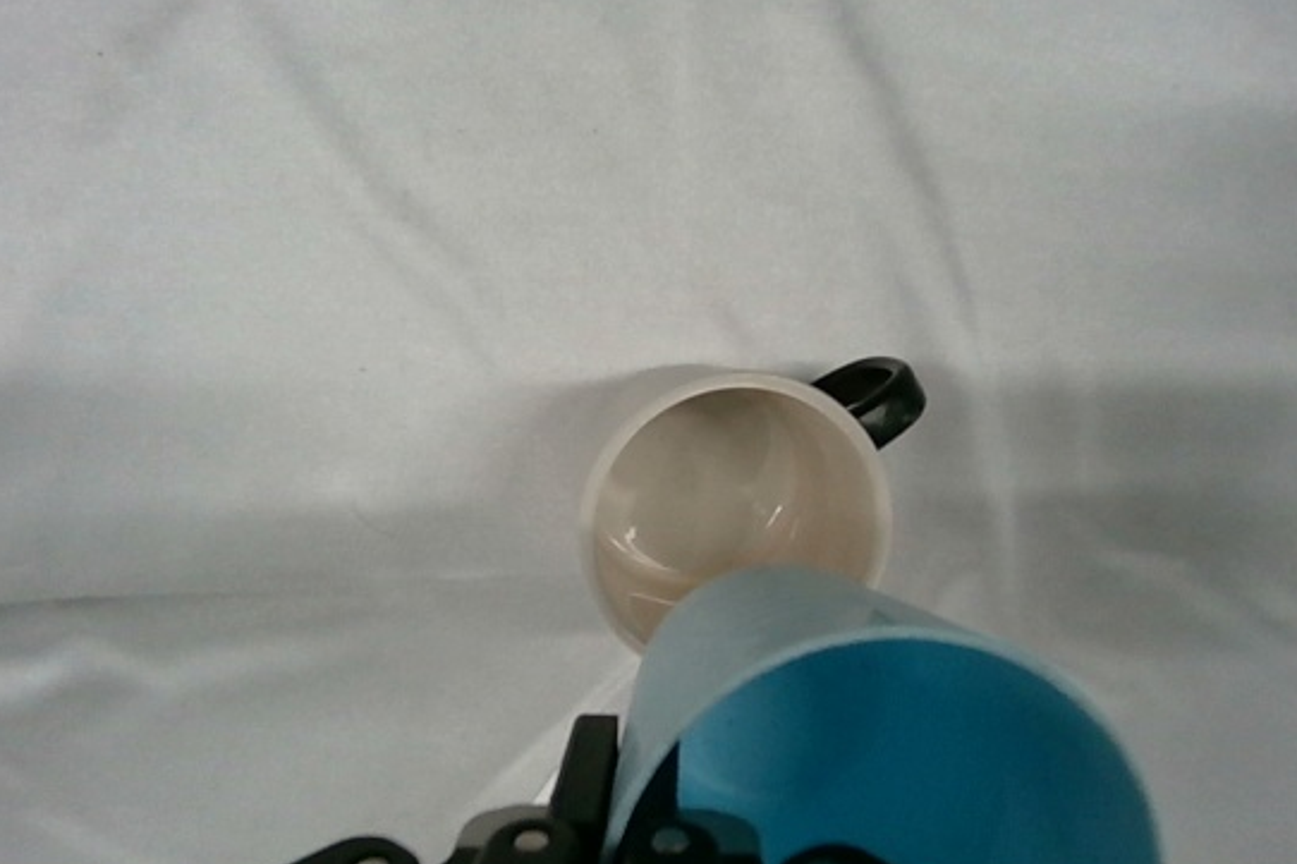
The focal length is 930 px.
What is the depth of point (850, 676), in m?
0.197
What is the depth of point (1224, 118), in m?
0.370
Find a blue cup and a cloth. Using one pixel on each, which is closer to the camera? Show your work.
Blue cup: pixel (831, 712), depth ≈ 19.8 cm
Cloth: pixel (321, 173), depth ≈ 32.0 cm
Depths: 19.8 < 32.0
Closer to the camera: blue cup
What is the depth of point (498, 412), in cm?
34.3
